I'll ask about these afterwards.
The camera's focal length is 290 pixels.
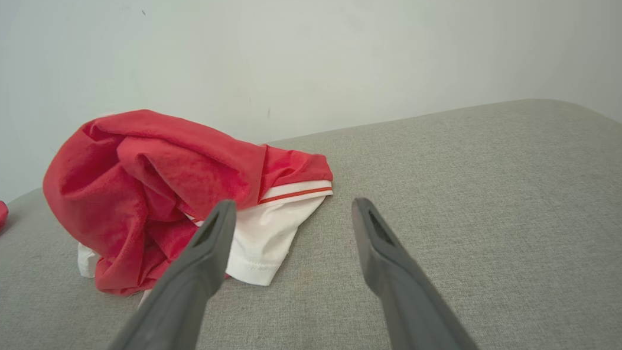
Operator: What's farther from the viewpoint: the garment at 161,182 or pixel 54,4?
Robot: Pixel 54,4.
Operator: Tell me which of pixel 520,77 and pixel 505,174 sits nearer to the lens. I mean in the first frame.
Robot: Pixel 505,174.
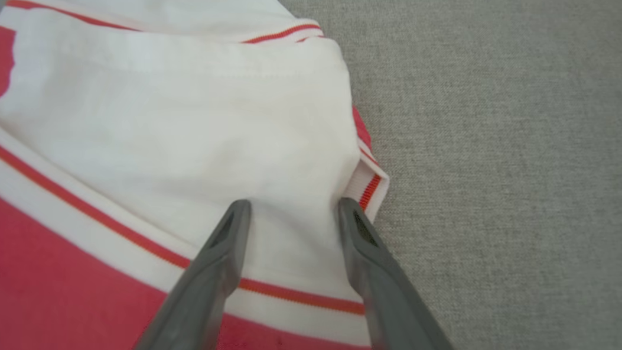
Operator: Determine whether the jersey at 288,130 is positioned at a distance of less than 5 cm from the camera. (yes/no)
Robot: No.
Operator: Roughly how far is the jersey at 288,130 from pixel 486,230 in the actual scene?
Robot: 8.5 cm.
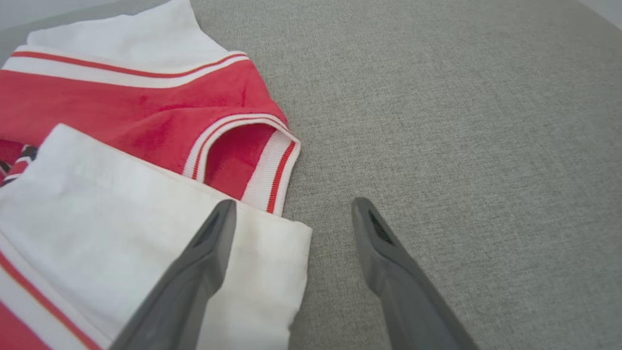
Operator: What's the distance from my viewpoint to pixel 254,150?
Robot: 15.5 cm.
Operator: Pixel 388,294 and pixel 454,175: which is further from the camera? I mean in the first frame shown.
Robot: Pixel 454,175.
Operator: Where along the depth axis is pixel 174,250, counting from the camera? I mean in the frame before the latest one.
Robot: 9.7 cm.
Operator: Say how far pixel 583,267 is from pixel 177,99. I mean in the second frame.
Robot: 16.9 cm.
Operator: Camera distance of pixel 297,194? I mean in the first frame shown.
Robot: 27.5 cm.
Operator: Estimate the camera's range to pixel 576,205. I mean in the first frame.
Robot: 24.2 cm.
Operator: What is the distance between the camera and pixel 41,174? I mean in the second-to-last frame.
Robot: 9.8 cm.
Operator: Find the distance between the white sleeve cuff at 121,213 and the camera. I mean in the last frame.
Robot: 11.3 cm.
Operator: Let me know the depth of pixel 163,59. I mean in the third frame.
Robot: 18.9 cm.
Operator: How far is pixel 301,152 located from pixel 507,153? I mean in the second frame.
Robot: 9.0 cm.
